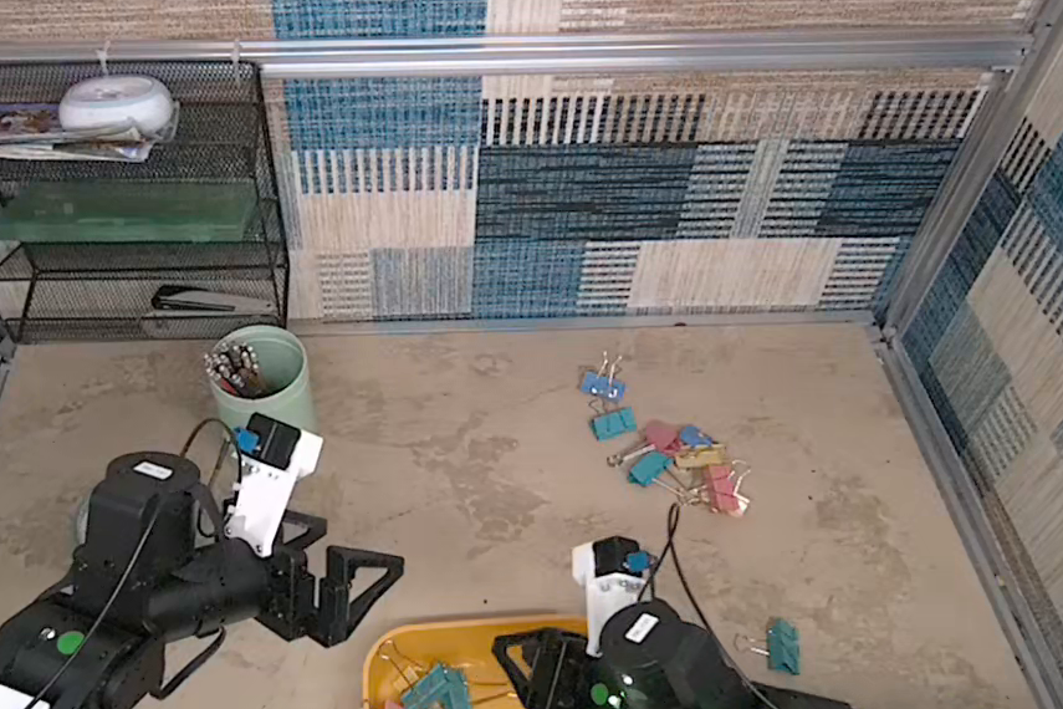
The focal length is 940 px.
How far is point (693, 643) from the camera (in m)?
0.597
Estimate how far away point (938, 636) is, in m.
0.969
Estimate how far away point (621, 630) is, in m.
0.629
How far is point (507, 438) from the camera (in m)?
1.113
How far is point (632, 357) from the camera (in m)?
1.199
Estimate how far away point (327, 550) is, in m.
0.639
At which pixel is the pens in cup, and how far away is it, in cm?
(234, 366), 95.4 cm
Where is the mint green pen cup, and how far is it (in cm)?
(284, 393), 96.3 cm
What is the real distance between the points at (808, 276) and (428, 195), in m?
0.515
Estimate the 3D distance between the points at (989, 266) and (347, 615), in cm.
87.6
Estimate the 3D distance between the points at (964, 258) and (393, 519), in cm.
74.7
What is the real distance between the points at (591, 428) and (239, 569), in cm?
58.6
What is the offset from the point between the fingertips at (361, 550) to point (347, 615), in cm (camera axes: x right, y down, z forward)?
-0.6, 3.5, -7.3
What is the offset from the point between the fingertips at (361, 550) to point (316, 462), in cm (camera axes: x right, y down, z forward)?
-2.8, -7.2, -6.9
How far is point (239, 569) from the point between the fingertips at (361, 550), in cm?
12.2
